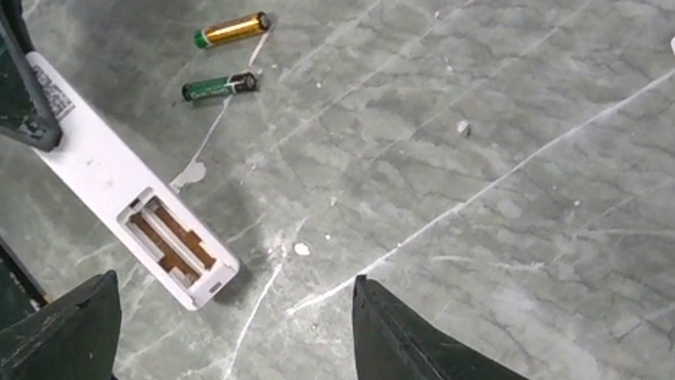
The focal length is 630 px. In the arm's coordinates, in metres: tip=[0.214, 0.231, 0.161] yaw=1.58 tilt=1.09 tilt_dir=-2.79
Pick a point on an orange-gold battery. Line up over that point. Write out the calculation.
Orange-gold battery: pixel (247, 26)
Going straight down, the gripper lands at: (432, 288)
Gap right in the picture ≈ -0.089 m
Gap up in the picture ≈ 0.135 m
Picture right, in the arm's axes = (cos(yaw), sin(yaw)) = (cos(1.58), sin(1.58)) = (-0.009, 1.000)
Picture up, in the arm's axes = (-sin(yaw), cos(yaw)) = (-1.000, -0.009)
Move = gap right × picture right + gap up × picture up = -0.089 × (-0.009, 1.000) + 0.135 × (-1.000, -0.009) = (-0.134, -0.090) m
Goal = tip + move = (0.214, 0.231) + (-0.134, -0.090) = (0.080, 0.141) m
Distance to move = √((-0.134)² + (-0.090)²) = 0.161 m
Already lined up (within 0.02 m)? 0.161 ≥ 0.02, so no
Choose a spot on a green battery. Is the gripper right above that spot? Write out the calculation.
Green battery: pixel (239, 84)
Going straight down, the gripper lands at: (432, 288)
Gap right in the picture ≈ -0.095 m
Gap up in the picture ≈ 0.106 m
Picture right, in the arm's axes = (cos(yaw), sin(yaw)) = (cos(1.58), sin(1.58)) = (-0.009, 1.000)
Picture up, in the arm's axes = (-sin(yaw), cos(yaw)) = (-1.000, -0.009)
Move = gap right × picture right + gap up × picture up = -0.095 × (-0.009, 1.000) + 0.106 × (-1.000, -0.009) = (-0.105, -0.096) m
Goal = tip + move = (0.214, 0.231) + (-0.105, -0.096) = (0.109, 0.135) m
Distance to move = √((-0.105)² + (-0.096)²) = 0.142 m
Lined up (within 0.02 m)? 0.142 ≥ 0.02, so no
